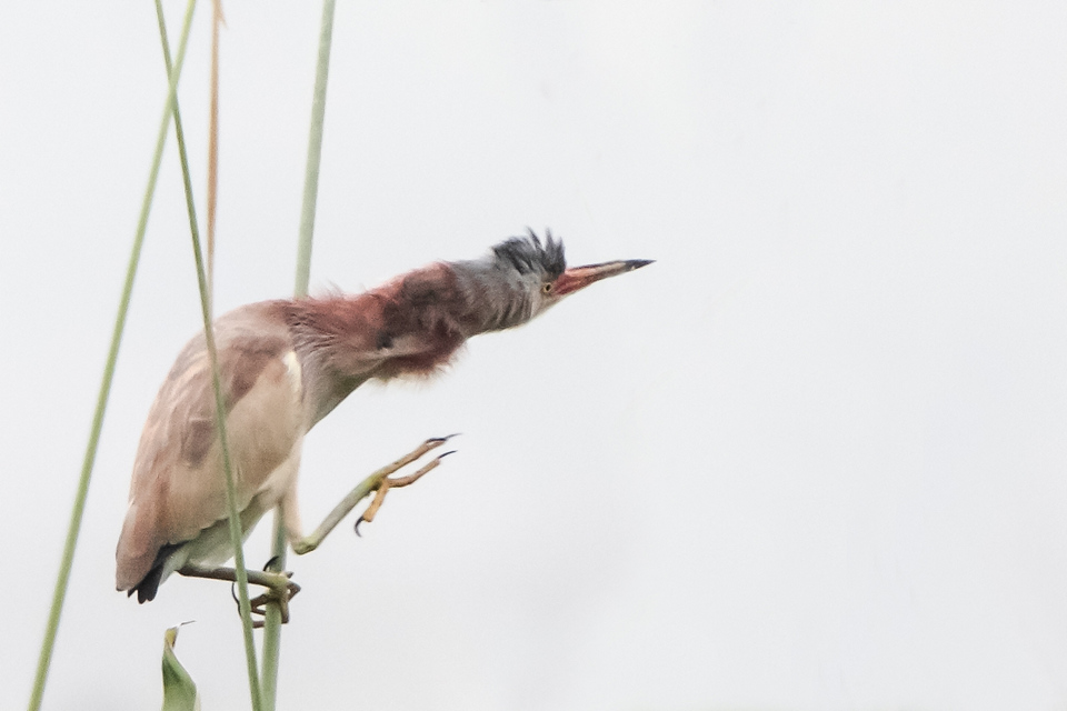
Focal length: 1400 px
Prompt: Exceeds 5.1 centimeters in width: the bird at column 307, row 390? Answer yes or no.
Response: yes

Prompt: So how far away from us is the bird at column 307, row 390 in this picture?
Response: The bird at column 307, row 390 sits about 69.8 centimeters away.

